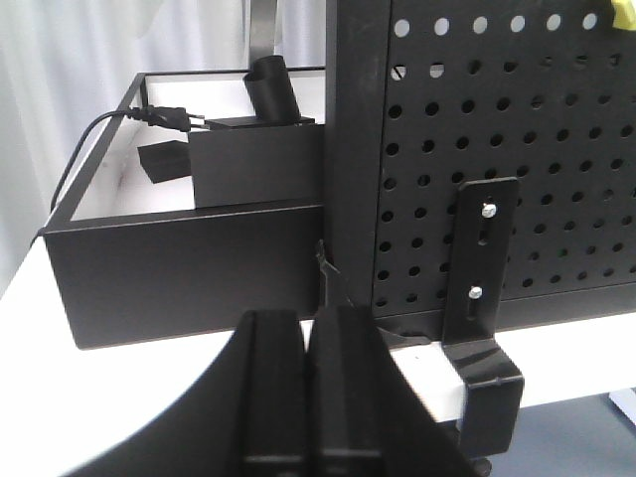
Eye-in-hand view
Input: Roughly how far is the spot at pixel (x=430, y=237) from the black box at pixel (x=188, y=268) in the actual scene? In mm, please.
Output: 121
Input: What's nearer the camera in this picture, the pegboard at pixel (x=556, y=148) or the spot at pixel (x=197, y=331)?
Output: pegboard at pixel (x=556, y=148)
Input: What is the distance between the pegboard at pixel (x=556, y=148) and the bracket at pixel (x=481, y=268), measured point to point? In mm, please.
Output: 65
